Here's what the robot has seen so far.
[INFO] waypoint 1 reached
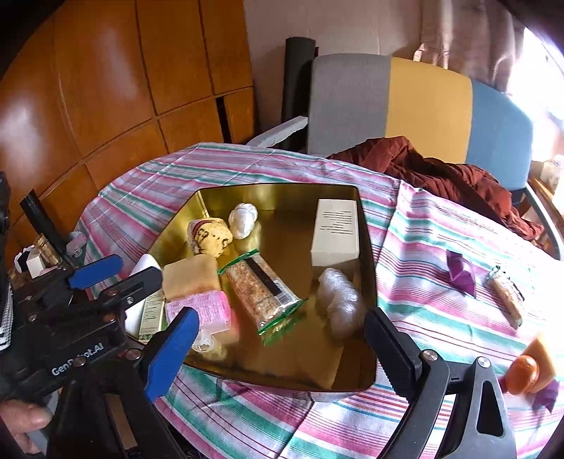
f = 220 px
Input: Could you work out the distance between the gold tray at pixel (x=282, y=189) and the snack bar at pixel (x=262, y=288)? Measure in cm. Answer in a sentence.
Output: The 3D distance between the gold tray at pixel (x=282, y=189) and the snack bar at pixel (x=262, y=288) comes to 17.3 centimetres.
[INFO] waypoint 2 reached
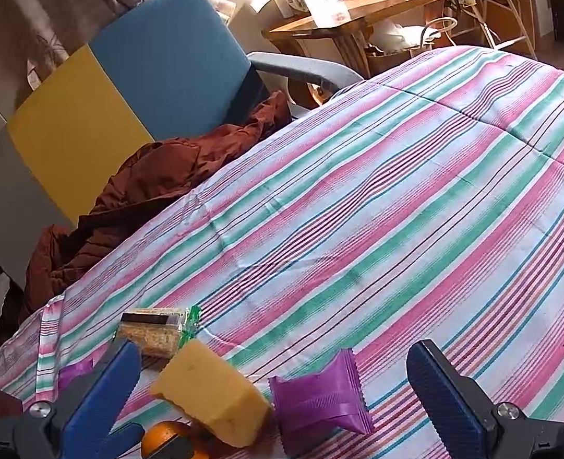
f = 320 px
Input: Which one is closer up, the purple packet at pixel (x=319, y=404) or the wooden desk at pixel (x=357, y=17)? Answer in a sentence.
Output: The purple packet at pixel (x=319, y=404) and the wooden desk at pixel (x=357, y=17) differ in depth, and the closer of them is the purple packet.
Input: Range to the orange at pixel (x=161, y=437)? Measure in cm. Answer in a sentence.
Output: Relative to the camera, the orange at pixel (x=161, y=437) sits at a depth of 17.0 centimetres.
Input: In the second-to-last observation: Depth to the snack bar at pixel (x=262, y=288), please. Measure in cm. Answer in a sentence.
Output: Relative to the camera, the snack bar at pixel (x=262, y=288) sits at a depth of 22.3 centimetres.
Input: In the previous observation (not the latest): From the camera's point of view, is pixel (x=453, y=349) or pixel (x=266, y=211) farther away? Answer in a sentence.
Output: From the camera's viewpoint, the farther of pixel (x=266, y=211) and pixel (x=453, y=349) is pixel (x=266, y=211).
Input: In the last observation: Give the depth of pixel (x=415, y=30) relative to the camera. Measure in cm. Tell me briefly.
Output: Pixel (x=415, y=30) is at a depth of 80.6 centimetres.
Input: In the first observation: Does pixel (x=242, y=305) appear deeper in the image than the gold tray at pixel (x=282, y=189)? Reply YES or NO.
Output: NO.
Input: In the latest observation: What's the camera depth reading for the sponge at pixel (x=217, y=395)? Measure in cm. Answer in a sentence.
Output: The camera is separated from the sponge at pixel (x=217, y=395) by 17.1 centimetres.
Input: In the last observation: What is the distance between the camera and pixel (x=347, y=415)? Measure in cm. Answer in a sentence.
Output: The estimated depth of pixel (x=347, y=415) from the camera is 15.5 centimetres.
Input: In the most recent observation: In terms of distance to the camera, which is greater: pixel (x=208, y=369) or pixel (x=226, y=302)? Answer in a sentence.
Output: Of the two, pixel (x=208, y=369) and pixel (x=226, y=302), the farther is pixel (x=226, y=302).
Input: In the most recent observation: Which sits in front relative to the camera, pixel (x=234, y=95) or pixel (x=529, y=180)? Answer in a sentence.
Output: Between pixel (x=234, y=95) and pixel (x=529, y=180), the lens is nearest to pixel (x=529, y=180).
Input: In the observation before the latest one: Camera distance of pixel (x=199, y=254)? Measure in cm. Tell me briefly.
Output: The photo places pixel (x=199, y=254) at a depth of 25.6 centimetres.
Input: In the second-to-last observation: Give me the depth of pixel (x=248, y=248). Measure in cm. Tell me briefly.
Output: The photo places pixel (x=248, y=248) at a depth of 30.3 centimetres.
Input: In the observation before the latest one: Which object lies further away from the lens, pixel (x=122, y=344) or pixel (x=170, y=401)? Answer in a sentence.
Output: Of pixel (x=122, y=344) and pixel (x=170, y=401), the more distant from the viewpoint is pixel (x=170, y=401).
